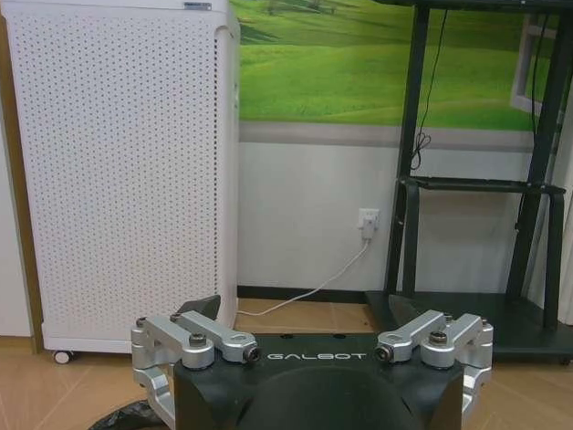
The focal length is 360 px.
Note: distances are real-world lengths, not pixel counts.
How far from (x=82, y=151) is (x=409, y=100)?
1068mm

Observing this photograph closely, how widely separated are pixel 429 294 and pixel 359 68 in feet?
3.190

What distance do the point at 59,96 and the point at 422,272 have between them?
1.464 metres

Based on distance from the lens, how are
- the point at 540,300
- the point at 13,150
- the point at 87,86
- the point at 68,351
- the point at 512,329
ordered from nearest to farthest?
the point at 87,86, the point at 13,150, the point at 68,351, the point at 512,329, the point at 540,300

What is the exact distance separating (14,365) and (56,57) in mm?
918

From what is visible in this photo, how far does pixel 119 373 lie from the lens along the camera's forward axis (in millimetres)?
1086

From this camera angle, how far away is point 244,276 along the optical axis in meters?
1.603

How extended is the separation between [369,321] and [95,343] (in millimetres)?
994

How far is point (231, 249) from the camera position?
1.165 metres

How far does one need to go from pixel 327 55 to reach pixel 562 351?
51.73 inches

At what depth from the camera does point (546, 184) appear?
4.220ft

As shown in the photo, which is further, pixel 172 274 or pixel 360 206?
pixel 360 206

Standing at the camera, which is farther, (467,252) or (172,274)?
(467,252)

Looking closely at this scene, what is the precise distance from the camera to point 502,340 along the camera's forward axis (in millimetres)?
1192

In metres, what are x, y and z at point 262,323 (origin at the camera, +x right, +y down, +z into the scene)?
(-0.094, 0.428, 1.408)

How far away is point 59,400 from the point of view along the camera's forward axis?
969 mm

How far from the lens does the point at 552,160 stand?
144.1 centimetres

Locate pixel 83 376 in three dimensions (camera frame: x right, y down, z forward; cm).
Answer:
(-60.9, 48.6, 106.5)

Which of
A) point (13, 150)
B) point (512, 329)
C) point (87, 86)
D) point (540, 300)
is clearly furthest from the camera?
point (540, 300)

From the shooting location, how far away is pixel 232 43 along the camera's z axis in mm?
1001

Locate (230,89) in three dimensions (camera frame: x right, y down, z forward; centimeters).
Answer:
(-15.3, -34.2, 98.8)

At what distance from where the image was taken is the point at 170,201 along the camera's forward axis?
99.0 centimetres
